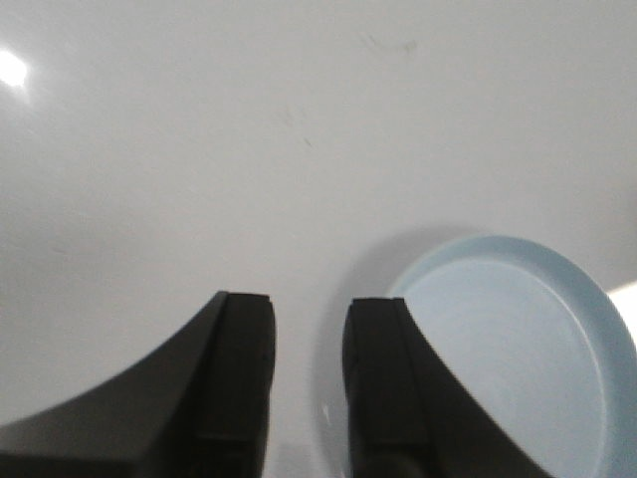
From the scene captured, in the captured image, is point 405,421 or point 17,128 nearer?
point 405,421

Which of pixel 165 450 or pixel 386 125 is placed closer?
pixel 165 450

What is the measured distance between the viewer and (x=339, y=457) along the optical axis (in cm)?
24.9

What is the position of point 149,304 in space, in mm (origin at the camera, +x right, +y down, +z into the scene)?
(-81, 42, 235)

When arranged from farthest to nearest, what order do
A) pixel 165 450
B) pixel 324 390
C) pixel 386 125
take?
pixel 386 125 → pixel 324 390 → pixel 165 450

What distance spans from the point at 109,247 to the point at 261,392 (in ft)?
0.58

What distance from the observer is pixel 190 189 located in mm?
248

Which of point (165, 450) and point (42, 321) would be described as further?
point (42, 321)

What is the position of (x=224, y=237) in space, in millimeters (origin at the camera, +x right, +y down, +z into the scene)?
(-49, 10, 250)

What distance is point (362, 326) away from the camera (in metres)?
0.10

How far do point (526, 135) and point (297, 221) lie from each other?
0.16 meters

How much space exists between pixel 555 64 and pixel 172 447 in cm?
34.8

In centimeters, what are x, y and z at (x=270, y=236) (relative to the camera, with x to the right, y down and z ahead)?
(-2.6, 1.0, 25.7)

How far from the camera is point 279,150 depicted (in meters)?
0.27

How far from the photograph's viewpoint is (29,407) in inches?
8.50

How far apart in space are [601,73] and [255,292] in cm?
28.4

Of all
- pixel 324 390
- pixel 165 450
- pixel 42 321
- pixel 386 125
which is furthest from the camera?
pixel 386 125

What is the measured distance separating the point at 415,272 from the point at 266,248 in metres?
0.08

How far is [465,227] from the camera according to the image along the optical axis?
0.956 feet

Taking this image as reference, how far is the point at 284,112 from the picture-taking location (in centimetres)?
26.9

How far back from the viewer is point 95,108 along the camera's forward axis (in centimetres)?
23.9

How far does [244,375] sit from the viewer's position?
8.3 centimetres
